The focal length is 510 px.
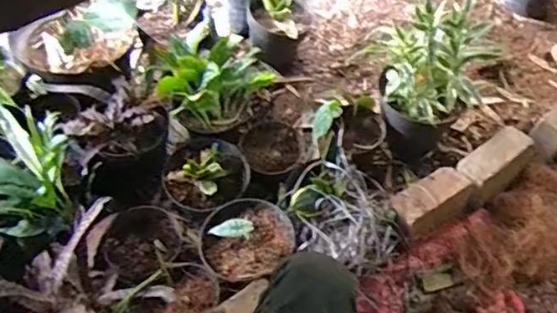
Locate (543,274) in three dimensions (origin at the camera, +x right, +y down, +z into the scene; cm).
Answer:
(58.6, 26.2, 108.6)

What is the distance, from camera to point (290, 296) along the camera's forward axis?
55.2 cm

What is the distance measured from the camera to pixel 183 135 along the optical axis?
4.497ft

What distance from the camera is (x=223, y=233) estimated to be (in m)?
0.983

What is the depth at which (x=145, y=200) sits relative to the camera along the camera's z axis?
3.755 ft

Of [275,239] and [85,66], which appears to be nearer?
[275,239]

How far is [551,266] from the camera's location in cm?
109.0

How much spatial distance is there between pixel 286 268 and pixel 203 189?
0.550m

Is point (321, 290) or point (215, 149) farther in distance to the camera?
point (215, 149)

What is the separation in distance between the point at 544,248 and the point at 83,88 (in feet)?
3.536

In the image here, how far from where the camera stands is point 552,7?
1.594 m

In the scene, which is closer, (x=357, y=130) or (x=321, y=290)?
(x=321, y=290)

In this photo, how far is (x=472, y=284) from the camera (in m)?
1.061

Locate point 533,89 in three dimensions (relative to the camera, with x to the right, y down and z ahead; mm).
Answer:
(742, -196, 1449)

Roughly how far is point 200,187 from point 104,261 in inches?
9.53

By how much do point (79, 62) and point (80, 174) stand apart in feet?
0.891

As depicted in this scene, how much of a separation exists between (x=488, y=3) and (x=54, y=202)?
142.0 centimetres

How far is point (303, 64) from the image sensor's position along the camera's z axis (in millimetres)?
1499

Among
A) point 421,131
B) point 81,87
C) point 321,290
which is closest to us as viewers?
point 321,290

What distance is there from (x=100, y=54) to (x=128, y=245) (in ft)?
1.511

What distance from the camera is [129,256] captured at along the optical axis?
104.7 cm

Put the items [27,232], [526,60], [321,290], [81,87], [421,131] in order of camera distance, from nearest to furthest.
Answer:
[321,290] → [27,232] → [81,87] → [421,131] → [526,60]

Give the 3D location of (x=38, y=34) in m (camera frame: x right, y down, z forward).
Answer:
(-0.561, -0.285, 1.276)
